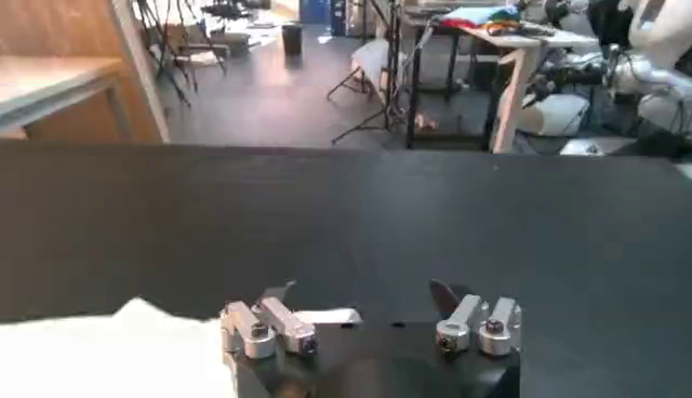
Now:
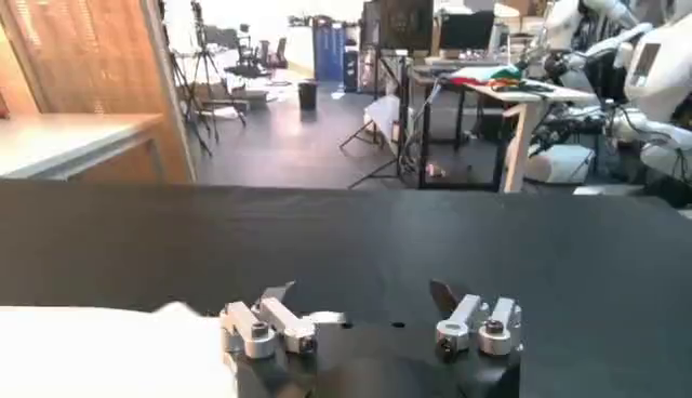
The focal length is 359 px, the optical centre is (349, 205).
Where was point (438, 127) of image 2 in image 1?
[429, 74]
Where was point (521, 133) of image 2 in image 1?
[516, 83]
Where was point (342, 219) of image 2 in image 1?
[313, 183]
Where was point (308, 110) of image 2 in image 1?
[293, 56]
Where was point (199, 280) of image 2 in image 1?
[141, 261]
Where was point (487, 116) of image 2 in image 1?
[480, 63]
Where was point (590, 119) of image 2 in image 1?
[591, 67]
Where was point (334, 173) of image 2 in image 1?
[320, 125]
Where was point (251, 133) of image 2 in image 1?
[232, 81]
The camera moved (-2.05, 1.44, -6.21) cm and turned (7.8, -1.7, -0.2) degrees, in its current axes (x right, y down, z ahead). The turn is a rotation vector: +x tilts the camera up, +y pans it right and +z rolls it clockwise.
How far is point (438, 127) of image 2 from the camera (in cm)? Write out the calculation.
Match in image 1: (429, 74)
Lens distortion: small
Corrected for the turn = (429, 74) rotated by (-7.8, 1.7, 0.2) degrees = (437, 127)
Parallax in x = 437 - 438 = -1 px, too small to triangulate
Depth by eye ~ 390.0 cm
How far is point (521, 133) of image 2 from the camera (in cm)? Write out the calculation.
Match in image 1: (516, 83)
Lens distortion: small
Corrected for the turn = (516, 83) rotated by (-7.8, 1.7, 0.2) degrees = (523, 135)
Parallax in x = 523 - 521 = 2 px, too small to triangulate
Depth by eye ~ 157.7 cm
